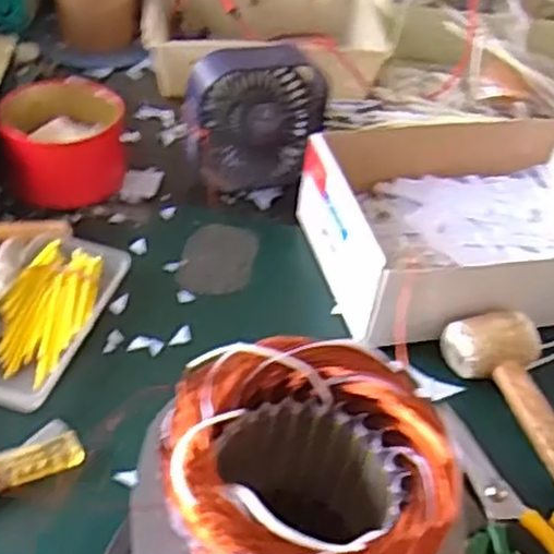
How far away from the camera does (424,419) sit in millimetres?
351

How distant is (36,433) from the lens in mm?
493

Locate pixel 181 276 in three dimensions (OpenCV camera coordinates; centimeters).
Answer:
(-7.7, 0.0, 62.5)

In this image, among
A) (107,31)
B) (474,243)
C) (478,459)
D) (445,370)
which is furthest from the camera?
(107,31)

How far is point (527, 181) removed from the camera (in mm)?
707

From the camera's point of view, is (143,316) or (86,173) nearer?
(143,316)

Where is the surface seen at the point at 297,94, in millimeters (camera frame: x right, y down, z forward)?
(17, -156, 678)

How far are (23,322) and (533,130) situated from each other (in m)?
0.483

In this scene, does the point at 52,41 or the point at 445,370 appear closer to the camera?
the point at 445,370

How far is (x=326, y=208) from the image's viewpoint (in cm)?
61.8

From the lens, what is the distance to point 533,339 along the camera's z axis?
0.552m

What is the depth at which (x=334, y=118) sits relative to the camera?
0.829 meters

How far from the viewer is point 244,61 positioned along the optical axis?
661 mm

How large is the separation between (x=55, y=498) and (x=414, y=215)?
1.182 feet

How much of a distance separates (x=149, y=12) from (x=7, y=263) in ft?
1.235

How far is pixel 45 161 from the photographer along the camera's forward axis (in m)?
0.652

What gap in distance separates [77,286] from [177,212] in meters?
0.139

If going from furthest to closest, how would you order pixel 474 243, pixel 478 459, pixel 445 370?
pixel 474 243, pixel 445 370, pixel 478 459

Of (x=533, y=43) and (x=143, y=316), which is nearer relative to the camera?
(x=143, y=316)

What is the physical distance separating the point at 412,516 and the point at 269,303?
317mm

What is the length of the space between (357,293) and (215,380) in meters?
0.240

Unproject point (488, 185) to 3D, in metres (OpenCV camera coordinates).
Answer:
(0.184, -0.079, 0.692)

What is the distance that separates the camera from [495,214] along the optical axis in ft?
2.169
